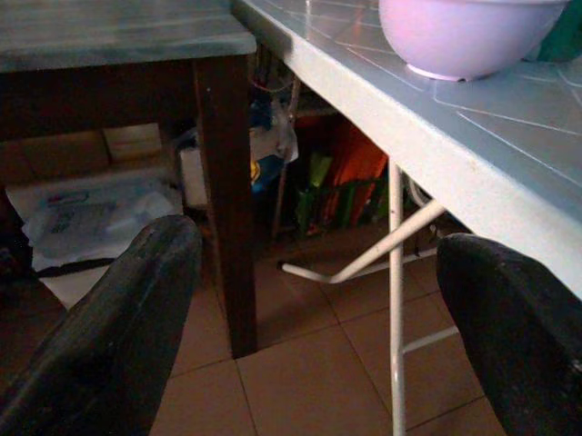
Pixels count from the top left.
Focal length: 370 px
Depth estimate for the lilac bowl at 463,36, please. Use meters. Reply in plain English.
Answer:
Its depth is about 0.256 meters.
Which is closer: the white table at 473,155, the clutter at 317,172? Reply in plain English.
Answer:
The white table, by the look of it.
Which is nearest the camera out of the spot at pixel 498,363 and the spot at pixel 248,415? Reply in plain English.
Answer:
Closer: the spot at pixel 498,363
